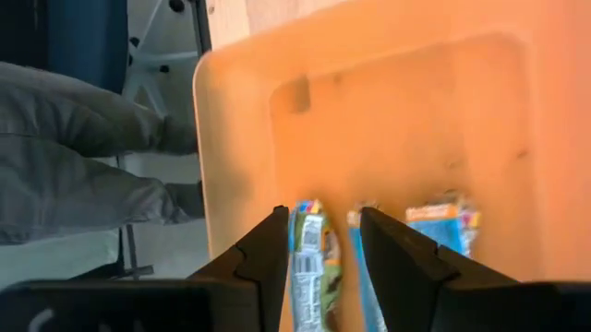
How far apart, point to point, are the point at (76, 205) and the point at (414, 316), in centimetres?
My estimate is 82.7 centimeters.
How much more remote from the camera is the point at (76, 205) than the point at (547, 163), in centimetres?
Approximately 54.0 centimeters.
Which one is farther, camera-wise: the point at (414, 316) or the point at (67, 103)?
The point at (67, 103) is the farther one.
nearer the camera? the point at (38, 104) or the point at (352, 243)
The point at (352, 243) is nearer the lens.
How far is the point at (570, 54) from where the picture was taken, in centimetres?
I'd say 14.5 centimeters.
